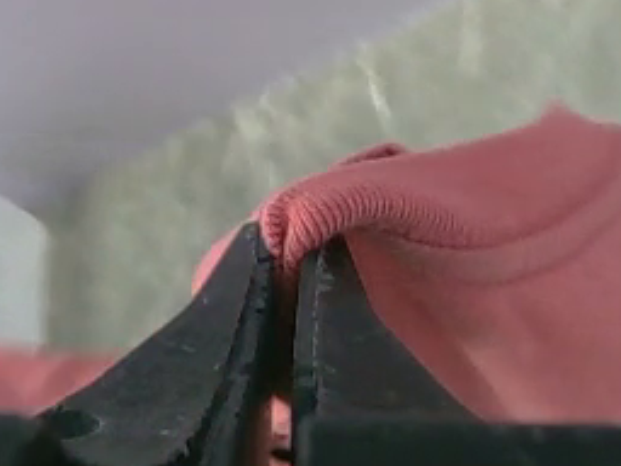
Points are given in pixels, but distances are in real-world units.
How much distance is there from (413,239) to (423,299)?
0.037 ft

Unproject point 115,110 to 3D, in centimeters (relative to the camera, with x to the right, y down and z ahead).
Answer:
(-14.8, -9.4, 72.3)

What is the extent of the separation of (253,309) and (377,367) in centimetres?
2.2

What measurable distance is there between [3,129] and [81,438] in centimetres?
71.6

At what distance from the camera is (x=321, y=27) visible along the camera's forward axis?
627 mm

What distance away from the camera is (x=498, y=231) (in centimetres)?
16.7

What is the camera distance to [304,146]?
0.658 m

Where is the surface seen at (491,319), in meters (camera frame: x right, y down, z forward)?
(0.032, 0.015, 0.170)

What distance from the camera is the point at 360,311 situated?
0.108 meters

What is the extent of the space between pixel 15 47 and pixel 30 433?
0.631 metres

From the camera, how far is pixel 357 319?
0.344 ft

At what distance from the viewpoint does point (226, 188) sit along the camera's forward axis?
706 mm

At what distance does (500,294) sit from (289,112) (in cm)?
51.5

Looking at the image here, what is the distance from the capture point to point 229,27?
0.620 metres

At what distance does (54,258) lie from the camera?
0.842 meters

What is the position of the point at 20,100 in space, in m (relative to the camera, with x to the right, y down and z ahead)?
(-0.214, -0.098, 0.700)

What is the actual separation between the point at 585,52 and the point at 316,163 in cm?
20.1

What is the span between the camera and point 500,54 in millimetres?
560
